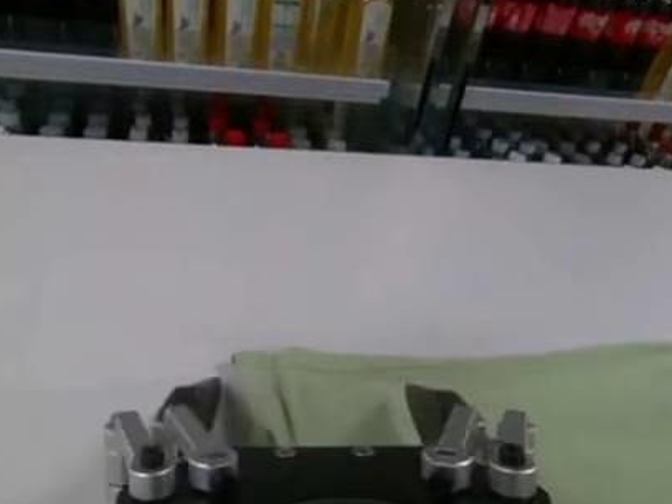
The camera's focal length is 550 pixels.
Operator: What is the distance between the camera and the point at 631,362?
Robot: 30.7 cm
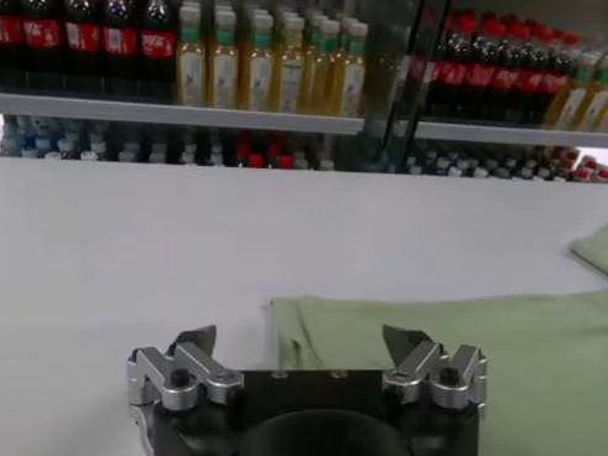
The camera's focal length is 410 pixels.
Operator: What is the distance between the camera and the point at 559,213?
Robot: 51.6 cm
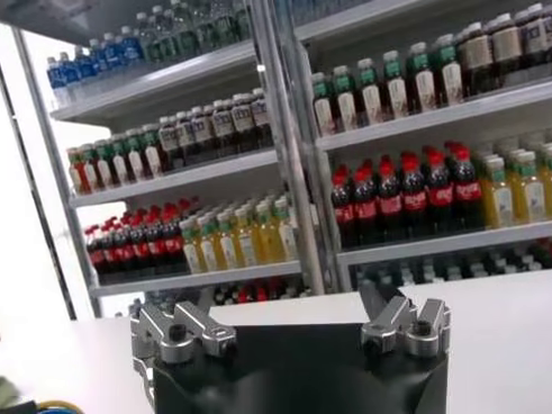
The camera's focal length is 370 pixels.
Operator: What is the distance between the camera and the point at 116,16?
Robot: 157.7 cm
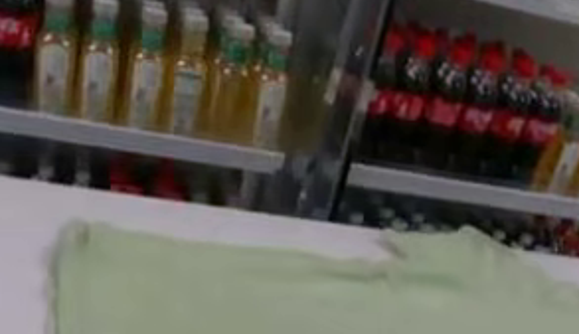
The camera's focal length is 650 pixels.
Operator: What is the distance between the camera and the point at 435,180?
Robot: 124.4 cm
